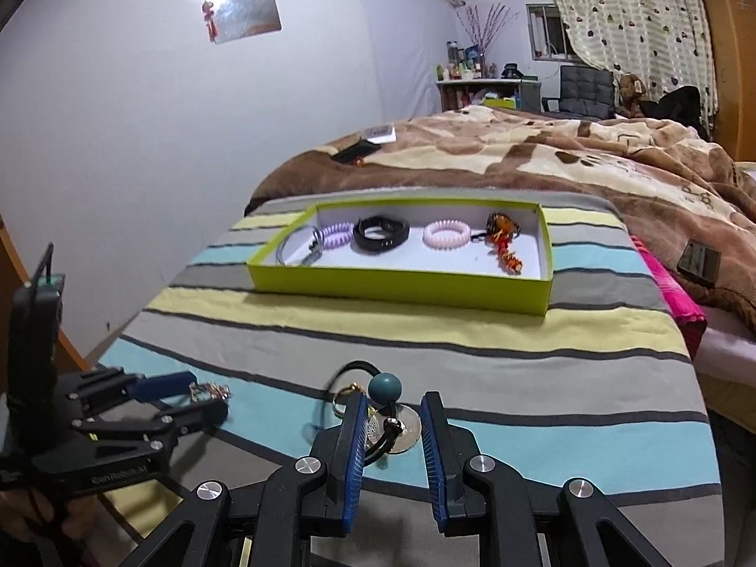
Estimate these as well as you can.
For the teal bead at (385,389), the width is 1.3 centimeters.
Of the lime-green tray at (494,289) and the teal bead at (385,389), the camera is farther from the lime-green tray.
